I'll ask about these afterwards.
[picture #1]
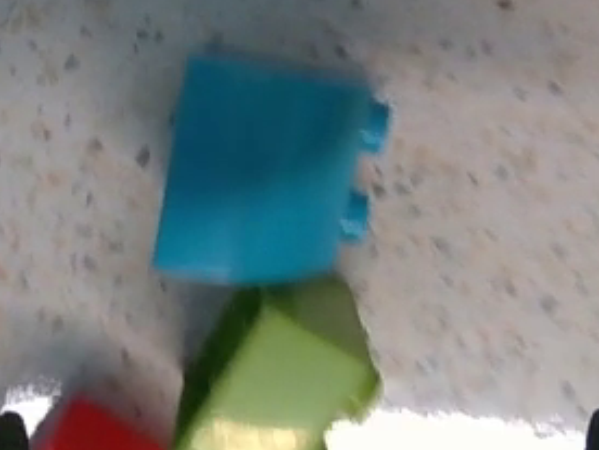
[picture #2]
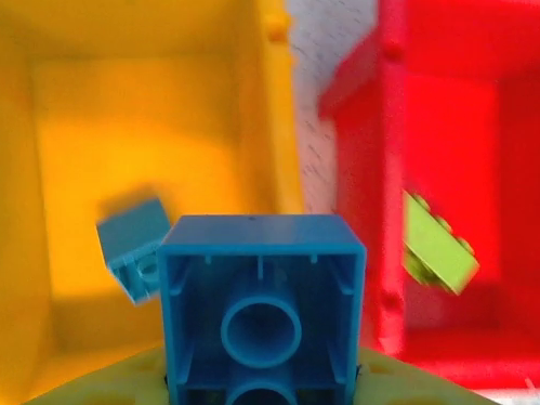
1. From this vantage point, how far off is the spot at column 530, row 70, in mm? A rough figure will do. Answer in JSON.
{"result_mm": 224}
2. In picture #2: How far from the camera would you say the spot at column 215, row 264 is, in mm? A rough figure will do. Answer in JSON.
{"result_mm": 74}
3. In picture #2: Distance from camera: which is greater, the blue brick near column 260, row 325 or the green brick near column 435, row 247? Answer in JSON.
{"result": "green brick"}
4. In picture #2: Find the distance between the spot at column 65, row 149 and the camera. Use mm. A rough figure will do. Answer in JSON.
{"result_mm": 201}
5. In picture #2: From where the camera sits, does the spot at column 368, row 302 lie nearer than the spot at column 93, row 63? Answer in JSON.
{"result": true}
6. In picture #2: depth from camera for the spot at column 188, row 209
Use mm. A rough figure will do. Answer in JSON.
{"result_mm": 209}
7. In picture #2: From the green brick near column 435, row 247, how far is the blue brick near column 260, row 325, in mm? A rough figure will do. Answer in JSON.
{"result_mm": 148}
